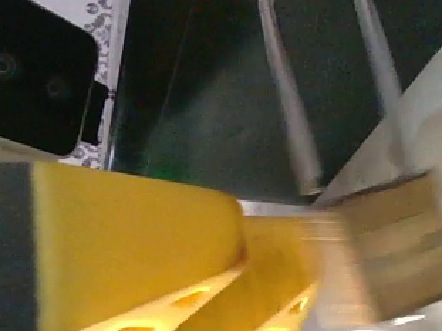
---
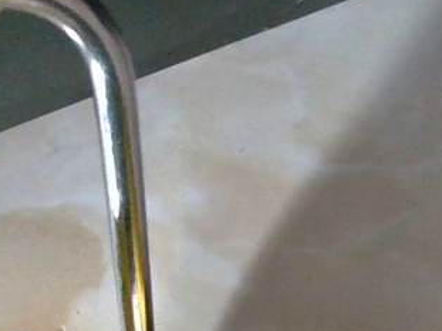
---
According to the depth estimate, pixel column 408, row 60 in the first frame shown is 162 millimeters from the camera.
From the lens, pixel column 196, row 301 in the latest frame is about 96 millimeters away.
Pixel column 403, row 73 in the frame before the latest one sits 167 millimeters from the camera.
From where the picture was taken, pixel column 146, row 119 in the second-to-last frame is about 174 millimeters away.
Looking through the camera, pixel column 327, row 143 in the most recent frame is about 93 millimeters away.
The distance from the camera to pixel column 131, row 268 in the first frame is 91 millimeters.
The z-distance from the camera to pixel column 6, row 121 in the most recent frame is 102 millimeters.
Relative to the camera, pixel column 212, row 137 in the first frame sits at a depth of 184 millimeters.
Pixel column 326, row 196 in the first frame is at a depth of 220 millimeters.
